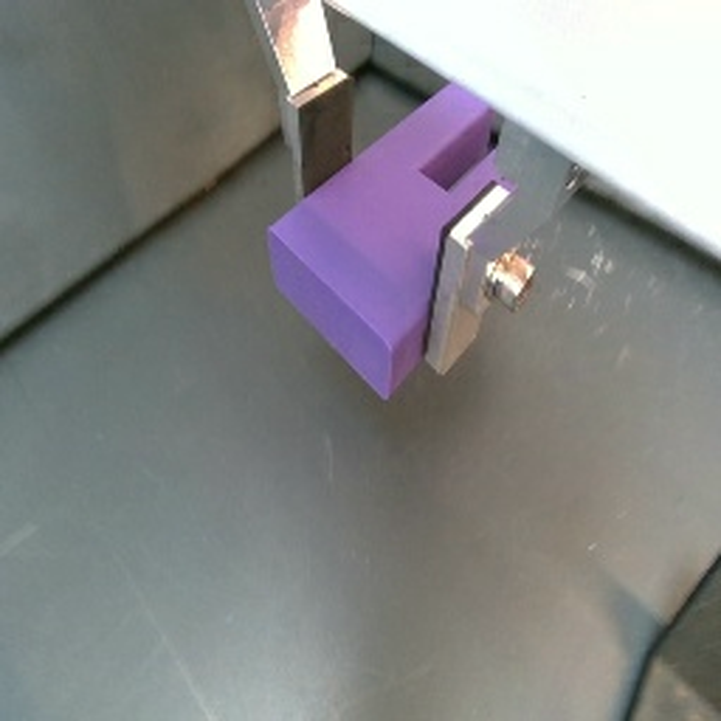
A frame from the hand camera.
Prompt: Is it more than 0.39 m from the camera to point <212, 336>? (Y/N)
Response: N

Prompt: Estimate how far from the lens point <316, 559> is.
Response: 0.156 m

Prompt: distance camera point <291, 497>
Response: 0.167 m

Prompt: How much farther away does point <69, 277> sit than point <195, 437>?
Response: 0.029 m

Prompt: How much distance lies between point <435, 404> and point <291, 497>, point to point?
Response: 0.065 m

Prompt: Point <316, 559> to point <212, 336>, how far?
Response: 0.092 m

